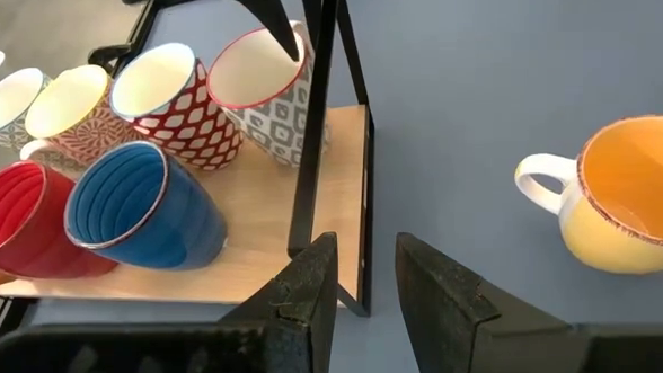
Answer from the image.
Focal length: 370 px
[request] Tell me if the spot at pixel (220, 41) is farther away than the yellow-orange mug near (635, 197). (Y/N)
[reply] Y
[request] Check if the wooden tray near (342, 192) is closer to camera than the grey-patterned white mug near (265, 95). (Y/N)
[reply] N
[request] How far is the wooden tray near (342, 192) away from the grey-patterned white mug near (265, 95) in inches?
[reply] approx. 4 inches
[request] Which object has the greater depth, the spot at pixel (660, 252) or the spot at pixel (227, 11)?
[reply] the spot at pixel (227, 11)
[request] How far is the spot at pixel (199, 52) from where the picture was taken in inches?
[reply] approx. 23 inches
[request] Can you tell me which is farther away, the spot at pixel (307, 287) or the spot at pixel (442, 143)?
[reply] the spot at pixel (442, 143)
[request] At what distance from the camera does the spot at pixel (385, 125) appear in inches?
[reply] approx. 16 inches
